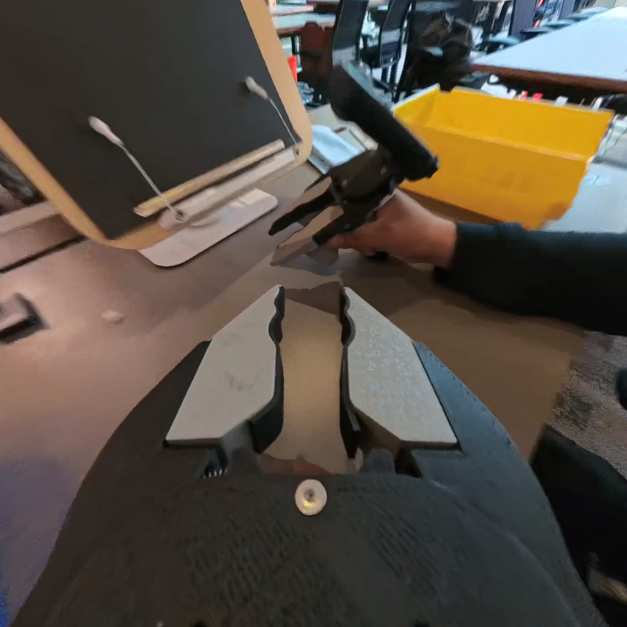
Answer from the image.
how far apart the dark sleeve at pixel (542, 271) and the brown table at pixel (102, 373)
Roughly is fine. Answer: about 46 cm
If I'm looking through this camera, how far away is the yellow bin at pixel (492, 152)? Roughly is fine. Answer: about 35 cm
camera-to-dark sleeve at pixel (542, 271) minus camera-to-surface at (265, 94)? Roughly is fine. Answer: about -6 cm
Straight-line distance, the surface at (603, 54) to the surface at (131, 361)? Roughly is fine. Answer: about 244 cm
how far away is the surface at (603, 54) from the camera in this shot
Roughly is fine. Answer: about 136 cm
